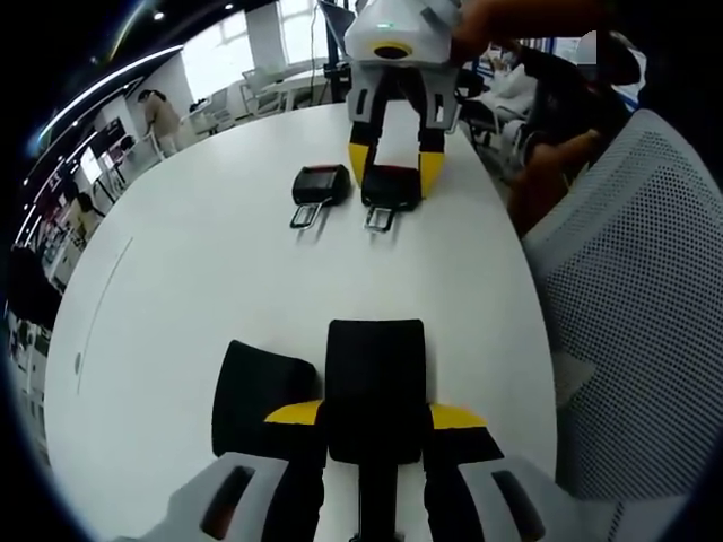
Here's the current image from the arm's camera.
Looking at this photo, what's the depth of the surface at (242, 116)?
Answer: around 240.3 centimetres
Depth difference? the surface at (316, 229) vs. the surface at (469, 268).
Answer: around 3.0 centimetres
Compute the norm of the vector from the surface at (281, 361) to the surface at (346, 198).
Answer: around 17.4 centimetres
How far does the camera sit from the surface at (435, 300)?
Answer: around 16.8 centimetres
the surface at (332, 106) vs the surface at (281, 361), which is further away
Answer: the surface at (332, 106)
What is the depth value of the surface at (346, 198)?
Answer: around 23.2 centimetres
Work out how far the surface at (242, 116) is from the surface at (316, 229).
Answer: around 373.3 centimetres
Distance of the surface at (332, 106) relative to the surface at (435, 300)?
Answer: around 53.4 centimetres
